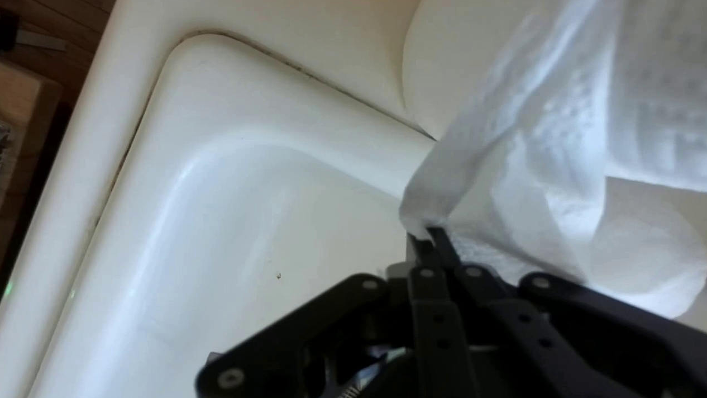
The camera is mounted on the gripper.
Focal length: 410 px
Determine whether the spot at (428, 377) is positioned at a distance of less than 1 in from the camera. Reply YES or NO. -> NO
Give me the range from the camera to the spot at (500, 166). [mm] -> Approximately 159 mm
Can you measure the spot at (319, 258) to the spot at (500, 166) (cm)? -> Approximately 34.2 cm
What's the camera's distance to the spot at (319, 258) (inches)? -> Approximately 18.8 in
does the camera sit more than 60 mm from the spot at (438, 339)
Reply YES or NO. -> YES
